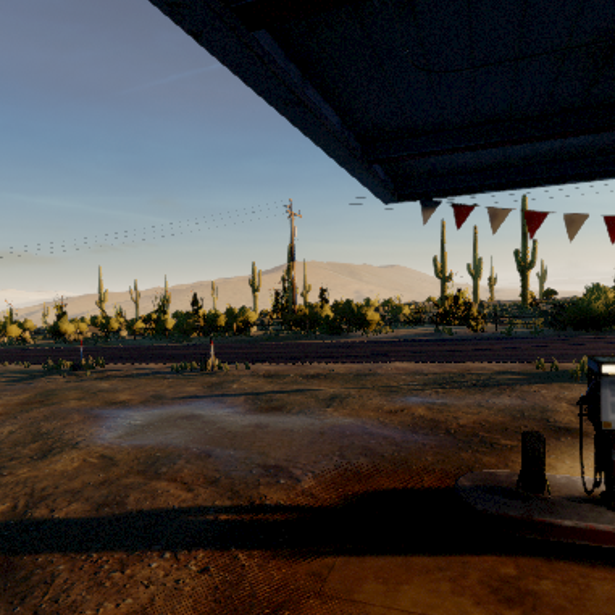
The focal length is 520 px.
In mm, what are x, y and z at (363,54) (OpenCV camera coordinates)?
(398, -1877, 4054)

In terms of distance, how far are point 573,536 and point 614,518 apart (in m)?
0.46

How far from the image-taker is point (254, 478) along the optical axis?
712 cm

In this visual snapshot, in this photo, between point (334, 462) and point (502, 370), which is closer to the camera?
point (334, 462)

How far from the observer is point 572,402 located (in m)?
10.8

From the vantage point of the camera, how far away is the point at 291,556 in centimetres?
491

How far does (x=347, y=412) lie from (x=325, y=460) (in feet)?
10.2

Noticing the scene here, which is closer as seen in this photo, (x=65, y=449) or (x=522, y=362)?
(x=65, y=449)

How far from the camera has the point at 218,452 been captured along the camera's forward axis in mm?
8389

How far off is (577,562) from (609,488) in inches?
45.0

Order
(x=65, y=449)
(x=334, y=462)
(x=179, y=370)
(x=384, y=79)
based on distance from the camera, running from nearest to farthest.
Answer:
(x=384, y=79)
(x=334, y=462)
(x=65, y=449)
(x=179, y=370)

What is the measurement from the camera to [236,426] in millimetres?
10026

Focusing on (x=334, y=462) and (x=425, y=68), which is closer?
(x=425, y=68)

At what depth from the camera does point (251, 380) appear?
15.4 m

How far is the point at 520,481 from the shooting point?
19.2 ft

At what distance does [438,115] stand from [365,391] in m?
8.43

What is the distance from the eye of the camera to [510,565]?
15.5 ft

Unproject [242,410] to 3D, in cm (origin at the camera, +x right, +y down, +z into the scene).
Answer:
(-150, 238, 1147)

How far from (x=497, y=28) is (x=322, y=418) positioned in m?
7.92

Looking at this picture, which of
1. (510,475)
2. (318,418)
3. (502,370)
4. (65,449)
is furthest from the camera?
(502,370)

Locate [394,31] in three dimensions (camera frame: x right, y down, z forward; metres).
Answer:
(0.58, -1.88, 3.76)

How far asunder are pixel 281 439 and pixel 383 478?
244cm

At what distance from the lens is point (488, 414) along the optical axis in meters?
10.3
